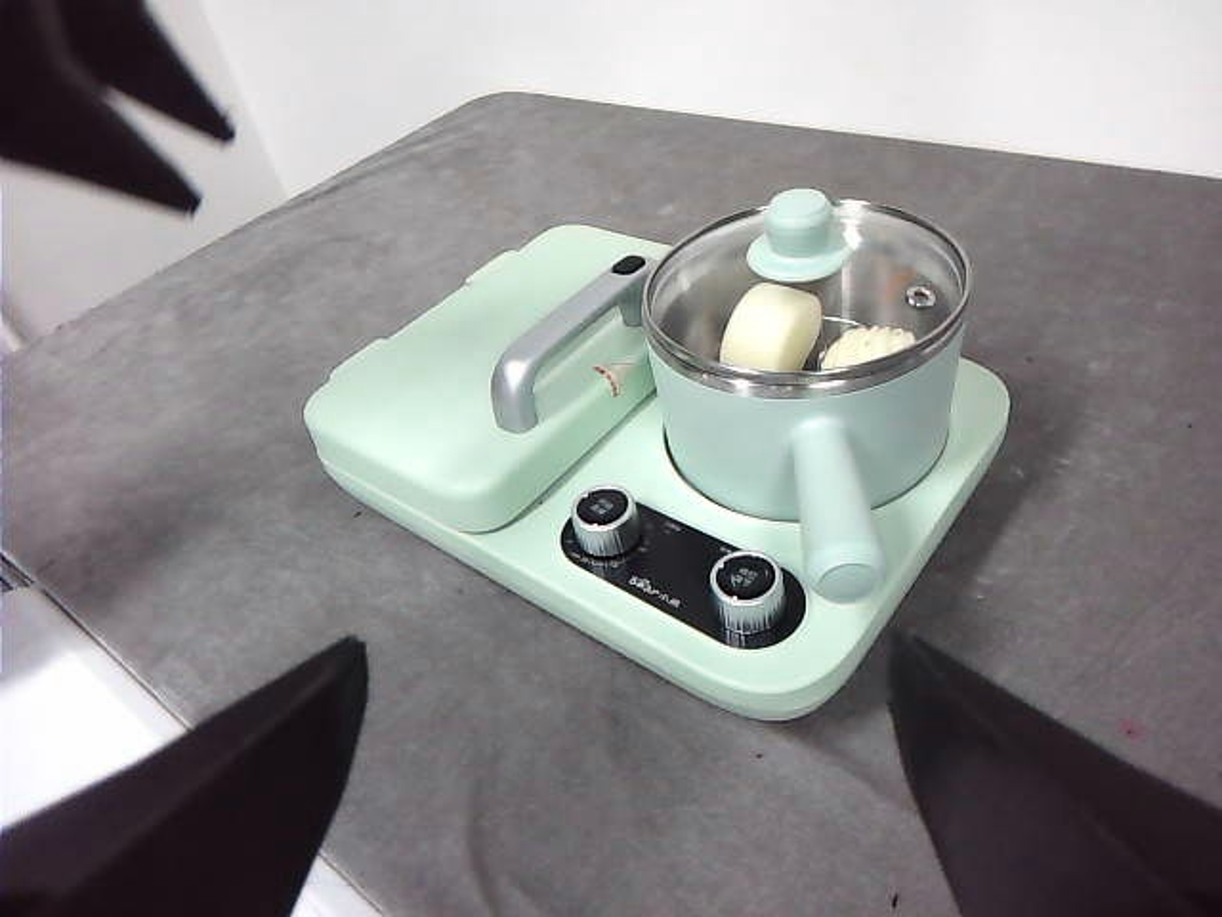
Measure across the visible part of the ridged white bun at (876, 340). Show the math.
Real size ≈ 4.3 cm
Edges: (821, 356), (909, 331)
Apparent size = √((909 − 821)² + (356 − 331)²) = 91 px
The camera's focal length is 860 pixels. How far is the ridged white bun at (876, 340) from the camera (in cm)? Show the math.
Depth = focal length × real size / apparent size = 860 × 4.3 / 91 = 40.6 cm
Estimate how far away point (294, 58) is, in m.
1.378
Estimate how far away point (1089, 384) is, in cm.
54.6
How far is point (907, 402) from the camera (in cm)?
38.9
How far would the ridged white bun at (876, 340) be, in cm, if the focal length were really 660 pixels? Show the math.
Depth = focal length × real size / apparent size = 660 × 4.3 / 91 = 31.2 cm
